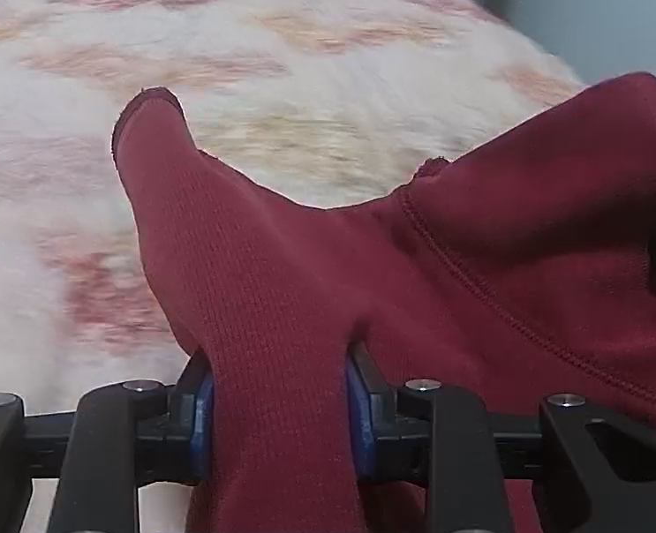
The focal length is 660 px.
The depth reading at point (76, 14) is 77.7 cm.
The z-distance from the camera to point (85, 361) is 32.4 cm.
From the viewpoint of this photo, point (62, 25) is 74.3 cm away.
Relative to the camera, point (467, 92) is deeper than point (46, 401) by 37.2 cm.
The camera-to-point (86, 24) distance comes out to 74.7 cm.
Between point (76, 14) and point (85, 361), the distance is 62.4 cm.
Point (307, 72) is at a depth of 67.7 cm.
